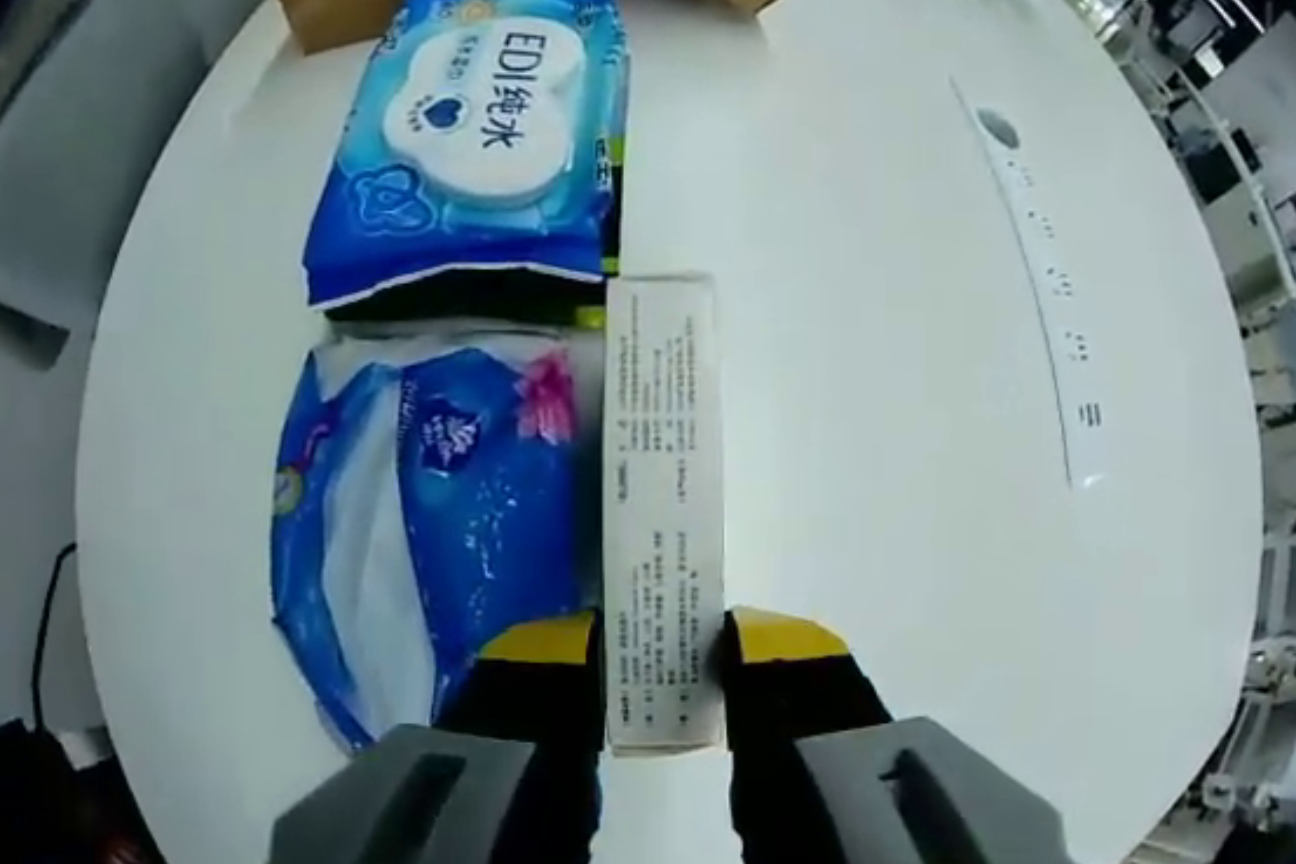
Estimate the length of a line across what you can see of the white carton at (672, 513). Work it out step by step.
True size: about 2.7 cm
Endpoints: (603, 513), (720, 513)
Apparent size = 720 - 603 = 117 px
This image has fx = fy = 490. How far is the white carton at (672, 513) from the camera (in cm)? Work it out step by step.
Distance from the camera = focal length * true size / apparent size = 490 * 2.7 / 117 = 11.3 cm
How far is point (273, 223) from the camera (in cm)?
17.3
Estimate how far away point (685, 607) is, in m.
0.102
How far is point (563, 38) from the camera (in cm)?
16.9
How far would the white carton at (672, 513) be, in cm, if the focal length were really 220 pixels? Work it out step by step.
Distance from the camera = focal length * true size / apparent size = 220 * 2.7 / 117 = 5.1 cm
